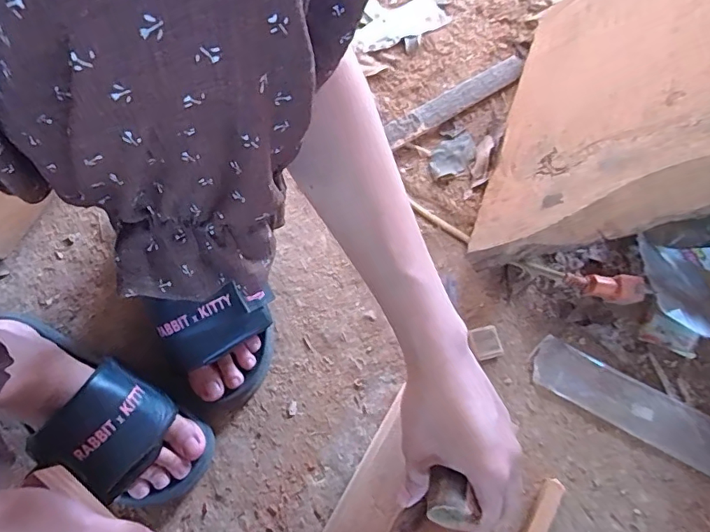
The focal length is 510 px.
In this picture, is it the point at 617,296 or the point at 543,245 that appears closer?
the point at 543,245

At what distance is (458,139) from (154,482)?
0.52 meters

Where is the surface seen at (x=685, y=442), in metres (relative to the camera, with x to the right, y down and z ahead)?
(0.324, 0.176, 0.550)

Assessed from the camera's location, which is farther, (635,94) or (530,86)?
(530,86)

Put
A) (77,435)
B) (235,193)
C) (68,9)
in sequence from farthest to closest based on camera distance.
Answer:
(77,435), (235,193), (68,9)

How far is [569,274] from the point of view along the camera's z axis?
1.950ft

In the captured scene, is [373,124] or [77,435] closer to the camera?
[373,124]

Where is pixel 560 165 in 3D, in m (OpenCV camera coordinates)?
(0.197, -0.098, 0.531)

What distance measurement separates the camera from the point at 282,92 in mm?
165

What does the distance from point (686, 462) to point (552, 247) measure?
26.1cm

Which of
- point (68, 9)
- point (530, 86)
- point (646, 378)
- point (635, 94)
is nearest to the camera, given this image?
point (68, 9)

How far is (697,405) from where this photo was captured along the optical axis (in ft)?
1.87

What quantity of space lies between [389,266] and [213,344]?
0.20 metres

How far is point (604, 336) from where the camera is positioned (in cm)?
58.1

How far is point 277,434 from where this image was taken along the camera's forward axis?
0.49 metres

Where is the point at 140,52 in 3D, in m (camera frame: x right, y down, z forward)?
(-0.051, -0.051, 0.117)

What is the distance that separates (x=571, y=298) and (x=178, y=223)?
47.9 centimetres

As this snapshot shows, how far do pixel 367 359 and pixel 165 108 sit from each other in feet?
1.41

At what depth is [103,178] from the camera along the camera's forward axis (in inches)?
6.88

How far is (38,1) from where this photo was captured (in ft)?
0.34

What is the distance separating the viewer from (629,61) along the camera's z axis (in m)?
0.53

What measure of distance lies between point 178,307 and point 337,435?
20.2 centimetres

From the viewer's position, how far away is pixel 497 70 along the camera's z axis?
28.09 inches
